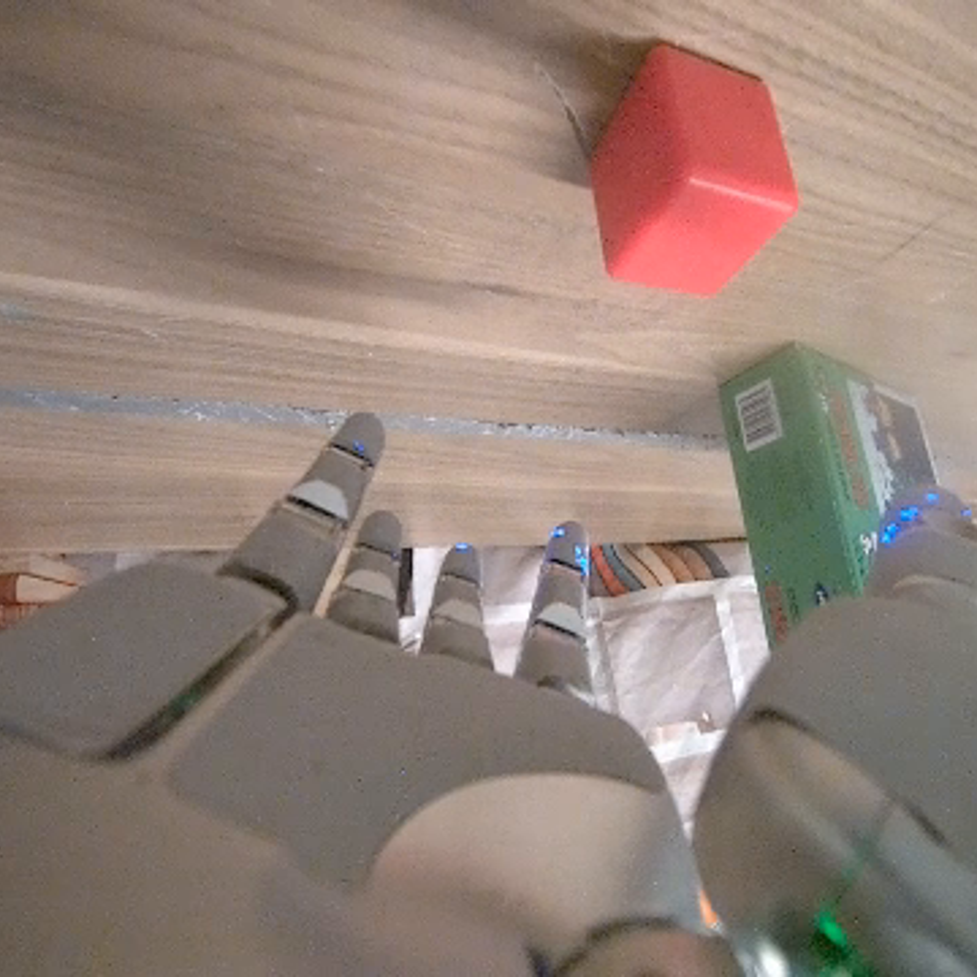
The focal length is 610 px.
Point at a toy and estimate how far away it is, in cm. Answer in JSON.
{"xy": [690, 166], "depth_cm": 15.1}
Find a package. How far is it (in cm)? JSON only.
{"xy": [823, 432], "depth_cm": 30.6}
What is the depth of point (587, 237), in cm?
22.5
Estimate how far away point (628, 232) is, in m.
0.170
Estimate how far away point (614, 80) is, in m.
0.169
